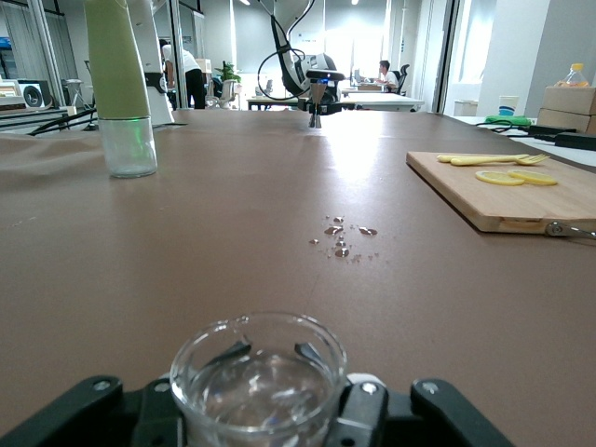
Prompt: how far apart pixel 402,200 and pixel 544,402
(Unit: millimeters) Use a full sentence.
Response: The Euclidean distance from pixel 402,200 to pixel 544,402 measures 298 millimeters.

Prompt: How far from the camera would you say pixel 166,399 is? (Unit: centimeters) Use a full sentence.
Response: The camera sees pixel 166,399 at a depth of 11.0 centimeters.

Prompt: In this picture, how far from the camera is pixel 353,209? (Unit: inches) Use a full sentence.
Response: From the viewpoint of this photo, pixel 353,209 is 16.1 inches away.

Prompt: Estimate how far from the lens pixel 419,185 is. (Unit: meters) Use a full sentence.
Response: Seen from the camera, pixel 419,185 lies at a depth of 0.503 meters.

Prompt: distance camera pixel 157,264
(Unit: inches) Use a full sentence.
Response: Looking through the camera, pixel 157,264 is about 11.3 inches away.

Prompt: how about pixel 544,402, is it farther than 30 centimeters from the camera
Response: no

